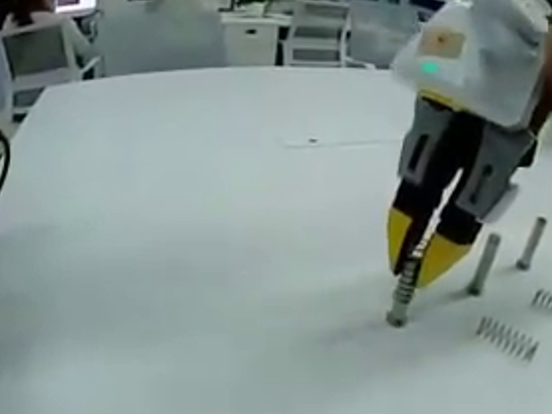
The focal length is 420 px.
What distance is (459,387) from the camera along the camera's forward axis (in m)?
0.251

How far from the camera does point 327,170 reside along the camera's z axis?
21.87 inches

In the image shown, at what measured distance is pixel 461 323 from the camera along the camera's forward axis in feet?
1.008

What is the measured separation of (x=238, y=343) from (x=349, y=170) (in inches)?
13.12

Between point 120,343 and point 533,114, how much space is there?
0.316 meters

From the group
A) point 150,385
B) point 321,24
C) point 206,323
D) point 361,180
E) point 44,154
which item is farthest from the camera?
point 321,24

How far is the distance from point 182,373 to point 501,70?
0.263 meters

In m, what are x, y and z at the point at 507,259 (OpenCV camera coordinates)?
(0.238, 0.053, 0.388)

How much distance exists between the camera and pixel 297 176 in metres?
0.535

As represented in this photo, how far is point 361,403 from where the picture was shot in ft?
0.801

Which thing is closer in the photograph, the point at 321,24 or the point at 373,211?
the point at 373,211

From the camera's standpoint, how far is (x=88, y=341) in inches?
11.11

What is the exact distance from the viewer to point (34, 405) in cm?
22.8

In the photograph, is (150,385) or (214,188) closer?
(150,385)

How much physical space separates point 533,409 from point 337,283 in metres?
0.189

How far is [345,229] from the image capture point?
426 mm

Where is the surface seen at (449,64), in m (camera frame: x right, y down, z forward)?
(0.081, -0.071, 0.184)

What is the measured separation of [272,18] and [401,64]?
10.777 ft

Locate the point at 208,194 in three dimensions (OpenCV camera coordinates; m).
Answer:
(-0.079, -0.015, 0.483)

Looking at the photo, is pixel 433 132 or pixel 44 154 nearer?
pixel 433 132

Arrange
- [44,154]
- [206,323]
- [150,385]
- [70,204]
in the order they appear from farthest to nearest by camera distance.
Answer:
[44,154]
[70,204]
[206,323]
[150,385]

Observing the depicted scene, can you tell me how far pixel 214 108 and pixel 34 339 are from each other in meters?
0.580

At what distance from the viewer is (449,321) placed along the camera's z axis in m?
0.309
